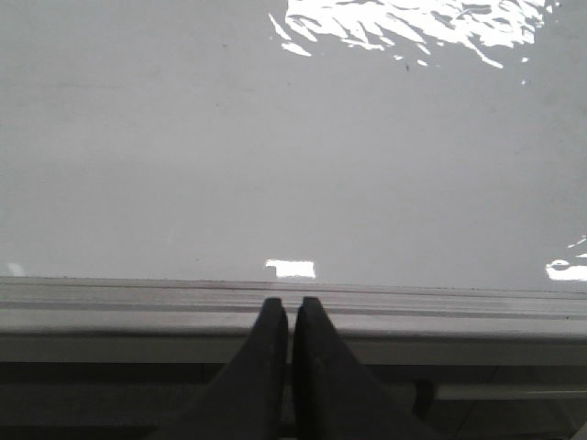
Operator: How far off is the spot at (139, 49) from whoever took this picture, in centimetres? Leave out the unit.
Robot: 18.3
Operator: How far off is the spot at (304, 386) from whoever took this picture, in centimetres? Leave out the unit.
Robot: 8.6
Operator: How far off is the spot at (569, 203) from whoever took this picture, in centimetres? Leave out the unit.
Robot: 20.2
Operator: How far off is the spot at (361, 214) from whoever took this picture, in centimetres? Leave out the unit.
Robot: 19.0
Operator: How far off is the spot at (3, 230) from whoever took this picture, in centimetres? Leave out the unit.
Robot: 17.2
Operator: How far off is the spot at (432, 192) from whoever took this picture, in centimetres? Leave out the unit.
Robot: 19.5
